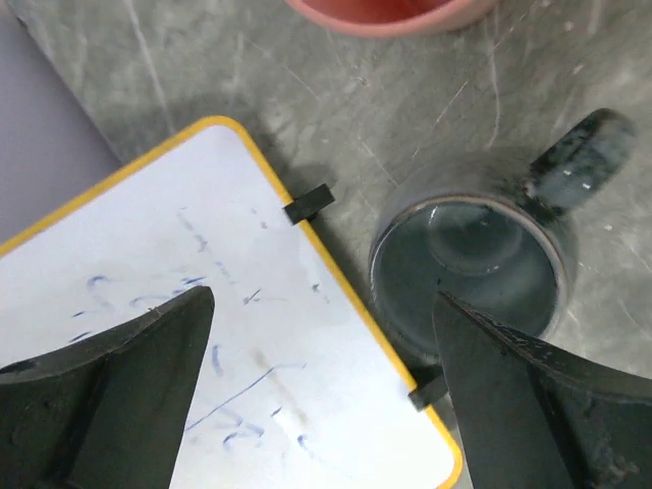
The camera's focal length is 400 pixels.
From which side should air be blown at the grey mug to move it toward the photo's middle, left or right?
Right
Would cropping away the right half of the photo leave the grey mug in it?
No
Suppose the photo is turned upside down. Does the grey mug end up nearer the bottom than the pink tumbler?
No
